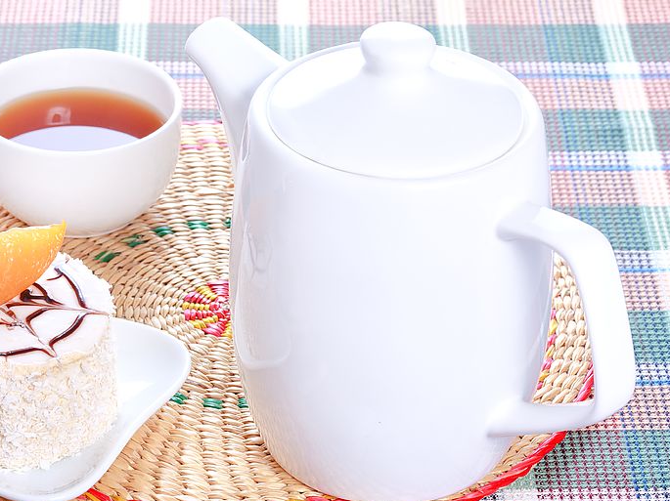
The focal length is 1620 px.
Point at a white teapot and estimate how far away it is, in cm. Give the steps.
Location: (397, 261)
Endpoints: (327, 50), (471, 480)
Span in the image = sqrt((471 - 327)^2 + (480 - 50)^2) = 453 px
Real span ≈ 16.0 cm
Distance from the camera = focal length * real span / span in the image = 1620 * 16.0 / 453 = 57.2 cm
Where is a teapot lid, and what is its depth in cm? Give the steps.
Location: (397, 106)
Endpoints: (270, 103), (522, 112)
Span in the image = sqrt((522 - 270)^2 + (112 - 103)^2) = 252 px
Real span ≈ 8.8 cm
Distance from the camera = focal length * real span / span in the image = 1620 * 8.8 / 252 = 56.6 cm
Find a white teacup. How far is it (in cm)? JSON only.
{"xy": [67, 172], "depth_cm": 70.3}
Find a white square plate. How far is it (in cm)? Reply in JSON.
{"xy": [59, 482], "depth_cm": 62.8}
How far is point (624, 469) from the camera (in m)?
0.655
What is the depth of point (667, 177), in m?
0.814
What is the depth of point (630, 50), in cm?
92.0
